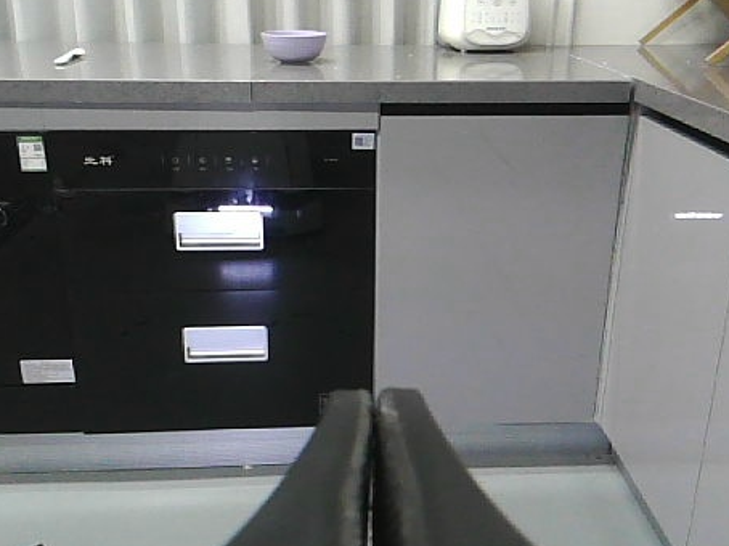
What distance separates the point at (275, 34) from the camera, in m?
Approx. 1.594 m.

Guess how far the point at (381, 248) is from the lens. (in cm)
Approx. 151.9 cm.

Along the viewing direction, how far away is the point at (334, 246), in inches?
Approx. 59.7 in.

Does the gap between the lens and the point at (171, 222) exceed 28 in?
Yep.

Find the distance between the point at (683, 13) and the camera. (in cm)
Approx. 192.4 cm.

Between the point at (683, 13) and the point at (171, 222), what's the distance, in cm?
Approx. 133.1 cm.

